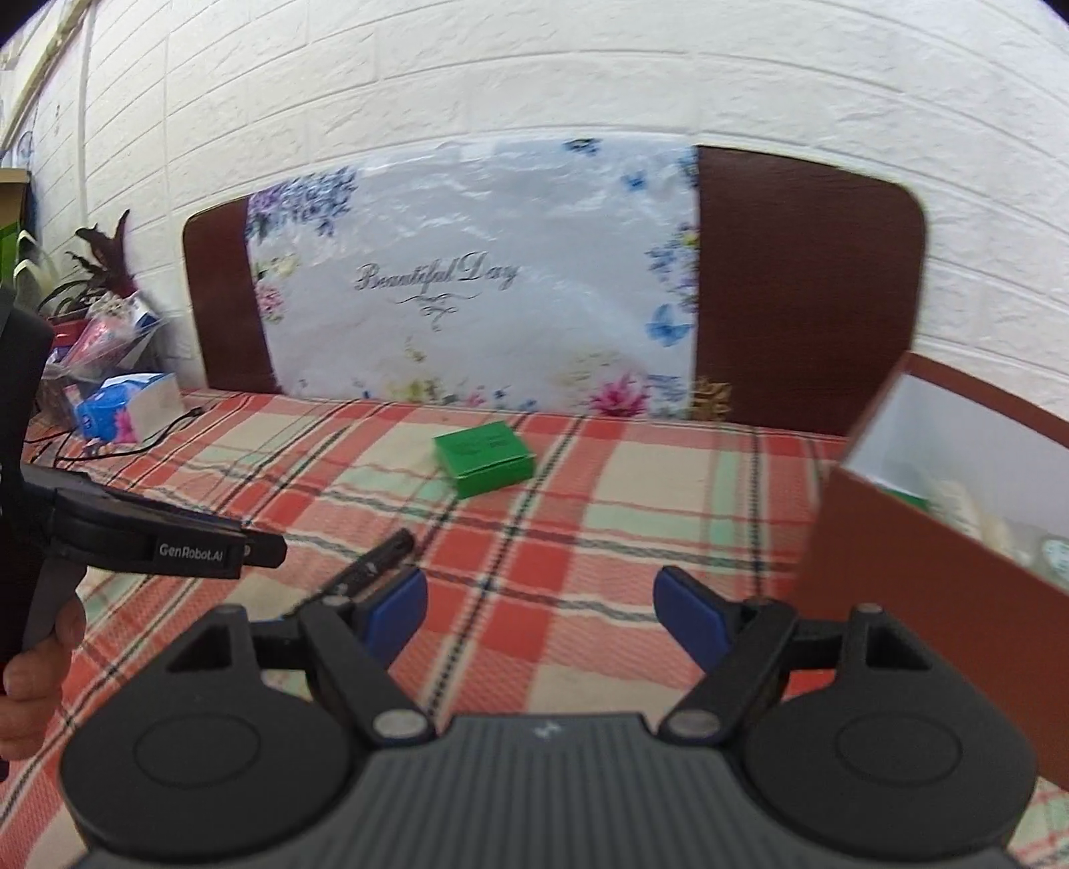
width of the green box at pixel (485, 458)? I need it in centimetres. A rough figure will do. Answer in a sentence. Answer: Edge to edge, the green box at pixel (485, 458) spans 6 cm.
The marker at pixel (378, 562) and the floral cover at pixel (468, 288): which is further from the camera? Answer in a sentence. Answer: Ranking the marker at pixel (378, 562) and the floral cover at pixel (468, 288) by depth, the farther comes out as the floral cover.
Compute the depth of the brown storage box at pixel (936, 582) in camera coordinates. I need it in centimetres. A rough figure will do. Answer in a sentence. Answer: The range from the camera to the brown storage box at pixel (936, 582) is 14 cm.
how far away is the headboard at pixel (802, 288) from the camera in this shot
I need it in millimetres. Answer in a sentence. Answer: Along the camera's viewing axis, the headboard at pixel (802, 288) is 348 mm out.
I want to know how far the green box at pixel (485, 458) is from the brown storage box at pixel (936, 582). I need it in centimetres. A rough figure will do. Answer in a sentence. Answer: Measured point to point, the green box at pixel (485, 458) and the brown storage box at pixel (936, 582) are 28 cm apart.
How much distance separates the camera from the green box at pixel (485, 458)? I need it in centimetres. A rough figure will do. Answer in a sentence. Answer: The green box at pixel (485, 458) lies at roughly 34 cm from the camera.
